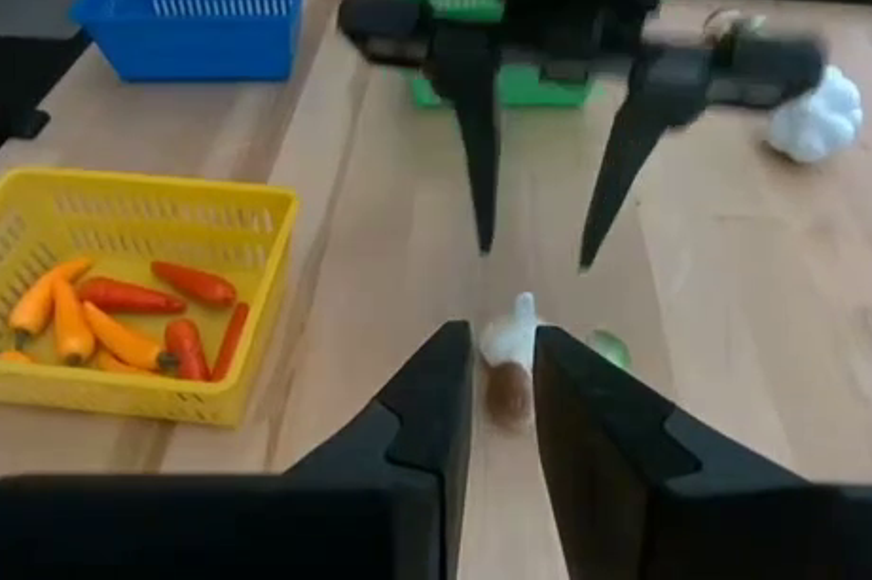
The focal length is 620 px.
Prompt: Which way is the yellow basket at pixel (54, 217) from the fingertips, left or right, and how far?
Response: 8.5 inches left

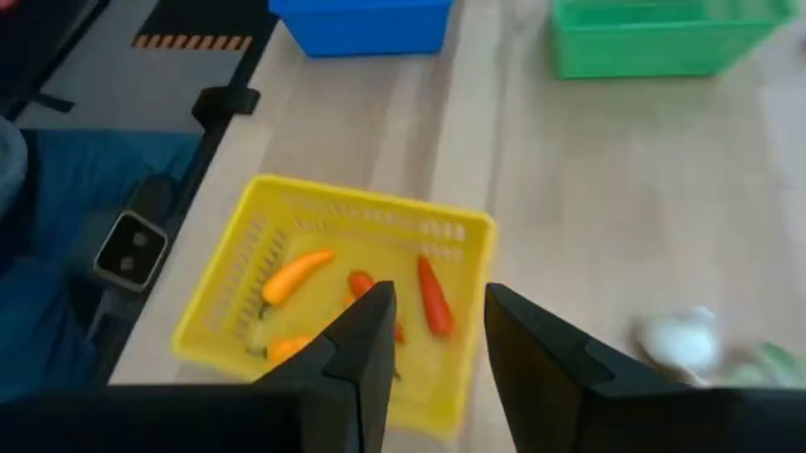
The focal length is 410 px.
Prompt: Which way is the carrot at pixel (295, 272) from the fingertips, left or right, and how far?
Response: 3.2 inches left

